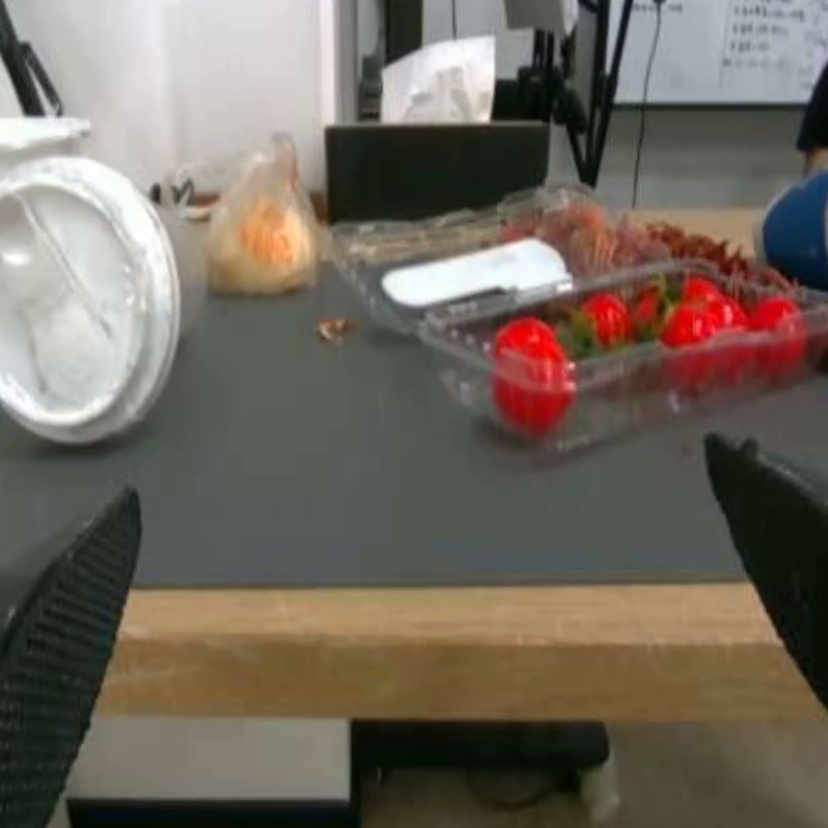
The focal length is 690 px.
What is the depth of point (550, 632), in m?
0.193
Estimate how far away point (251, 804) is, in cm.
111.4
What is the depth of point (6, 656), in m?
0.078
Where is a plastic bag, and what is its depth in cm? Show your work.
Location: (265, 233)
Endpoints: (211, 214), (313, 214)
Size in pixels = 313 - 211 = 102 px
True size ≈ 7.3 cm
Distance = focal length * true size / size in pixels = 690 * 7.3 / 102 = 49.4 cm
